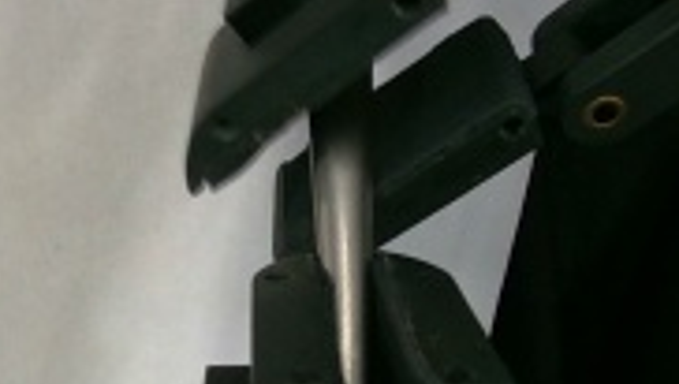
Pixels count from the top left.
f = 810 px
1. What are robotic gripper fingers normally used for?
They are used to grasp and hold objects.
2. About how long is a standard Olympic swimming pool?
A standard Olympic swimming pool is 50 metres long.
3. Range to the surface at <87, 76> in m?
0.168 metres
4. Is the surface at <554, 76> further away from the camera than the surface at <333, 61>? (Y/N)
Y
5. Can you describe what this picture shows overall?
Several dark, jointed mechanical parts that look like gripper fingers surround a shiny, narrow metal piece. Behind them is a plain pale surface, with a very dark area on the right. The picture is somewhat blurry.
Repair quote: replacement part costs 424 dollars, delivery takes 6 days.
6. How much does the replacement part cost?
424 dollars
